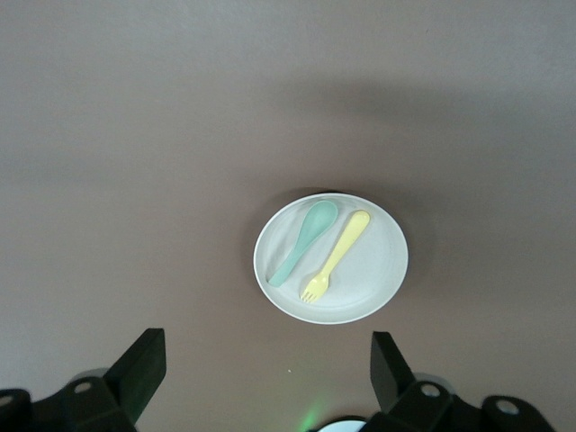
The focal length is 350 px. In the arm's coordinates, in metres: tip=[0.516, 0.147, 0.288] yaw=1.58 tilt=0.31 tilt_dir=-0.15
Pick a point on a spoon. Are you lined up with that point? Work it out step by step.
Spoon: pixel (320, 216)
Going straight down, the gripper lands at: (292, 179)
Offset right in the picture ≈ 0.035 m
Offset up in the picture ≈ -0.044 m
Picture right, in the arm's axes = (cos(yaw), sin(yaw)) = (cos(1.58), sin(1.58)) = (-0.009, 1.000)
Picture up, in the arm's axes = (-sin(yaw), cos(yaw)) = (-1.000, -0.009)
Move = offset right × picture right + offset up × picture up = 0.035 × (-0.009, 1.000) + (-0.044) × (-1.000, -0.009) = (0.044, 0.035) m
New position = tip + move = (0.516, 0.147) + (0.044, 0.035) = (0.560, 0.182) m
Distance to move = √(0.044² + 0.035²) = 0.056 m
Lined up (within 0.02 m)? 0.056 ≥ 0.02, so no
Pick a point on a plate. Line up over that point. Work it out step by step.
Plate: pixel (369, 274)
Going straight down, the gripper lands at: (292, 179)
Offset right in the picture ≈ 0.104 m
Offset up in the picture ≈ -0.138 m
Picture right, in the arm's axes = (cos(yaw), sin(yaw)) = (cos(1.58), sin(1.58)) = (-0.009, 1.000)
Picture up, in the arm's axes = (-sin(yaw), cos(yaw)) = (-1.000, -0.009)
Move = offset right × picture right + offset up × picture up = 0.104 × (-0.009, 1.000) + (-0.138) × (-1.000, -0.009) = (0.137, 0.105) m
New position = tip + move = (0.516, 0.147) + (0.137, 0.105) = (0.653, 0.252) m
Distance to move = √(0.137² + 0.105²) = 0.173 m
Lined up before moving (within 0.02 m)? 0.173 ≥ 0.02, so no
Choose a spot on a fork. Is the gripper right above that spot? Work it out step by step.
Fork: pixel (317, 287)
Going straight down, the gripper lands at: (292, 179)
Offset right in the picture ≈ 0.032 m
Offset up in the picture ≈ -0.154 m
Picture right, in the arm's axes = (cos(yaw), sin(yaw)) = (cos(1.58), sin(1.58)) = (-0.009, 1.000)
Picture up, in the arm's axes = (-sin(yaw), cos(yaw)) = (-1.000, -0.009)
Move = offset right × picture right + offset up × picture up = 0.032 × (-0.009, 1.000) + (-0.154) × (-1.000, -0.009) = (0.154, 0.033) m
New position = tip + move = (0.516, 0.147) + (0.154, 0.033) = (0.670, 0.180) m
Distance to move = √(0.154² + 0.033²) = 0.157 m
Lined up (within 0.02 m)? 0.157 ≥ 0.02, so no
